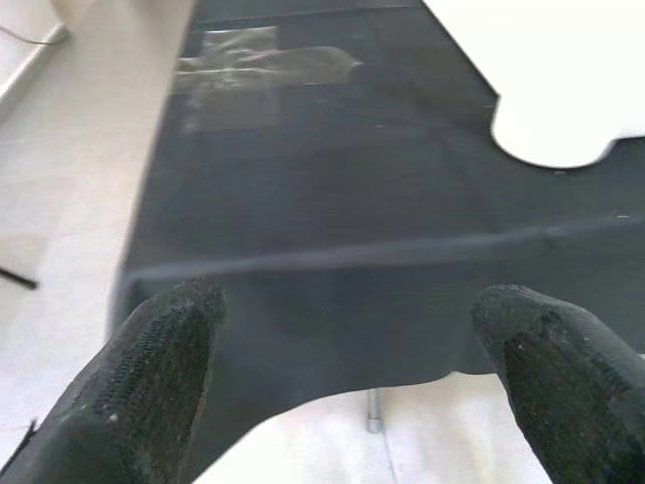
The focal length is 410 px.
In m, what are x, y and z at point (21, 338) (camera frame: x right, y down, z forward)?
(-0.679, 0.223, 0.887)

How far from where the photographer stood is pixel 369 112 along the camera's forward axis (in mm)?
286

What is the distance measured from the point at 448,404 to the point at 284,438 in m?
0.340

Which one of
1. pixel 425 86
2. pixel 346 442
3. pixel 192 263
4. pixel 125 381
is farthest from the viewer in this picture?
pixel 346 442

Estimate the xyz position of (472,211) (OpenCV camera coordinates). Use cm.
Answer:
(7.7, -1.4, 21.7)

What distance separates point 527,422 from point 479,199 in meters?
0.163

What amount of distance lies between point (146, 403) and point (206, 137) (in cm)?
23.7

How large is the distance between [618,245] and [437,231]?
3.64 inches

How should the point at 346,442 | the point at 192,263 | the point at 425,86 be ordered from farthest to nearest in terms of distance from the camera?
1. the point at 346,442
2. the point at 425,86
3. the point at 192,263

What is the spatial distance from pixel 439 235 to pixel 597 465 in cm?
15.1

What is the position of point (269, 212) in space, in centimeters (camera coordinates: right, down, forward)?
(-3.2, -1.4, 22.2)

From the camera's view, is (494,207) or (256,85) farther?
(256,85)

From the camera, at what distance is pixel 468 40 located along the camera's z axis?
13.32 inches

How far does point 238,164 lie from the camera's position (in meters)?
0.251

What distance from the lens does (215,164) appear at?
252 millimetres

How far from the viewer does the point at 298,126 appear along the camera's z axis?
279 millimetres

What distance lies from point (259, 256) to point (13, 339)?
974 millimetres

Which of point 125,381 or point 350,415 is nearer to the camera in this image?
point 125,381

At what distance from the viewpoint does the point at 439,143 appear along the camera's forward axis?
25.9 cm

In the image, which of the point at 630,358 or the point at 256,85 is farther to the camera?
the point at 256,85

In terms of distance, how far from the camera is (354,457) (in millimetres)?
769

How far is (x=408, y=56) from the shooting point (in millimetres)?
337

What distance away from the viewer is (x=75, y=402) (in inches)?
2.29
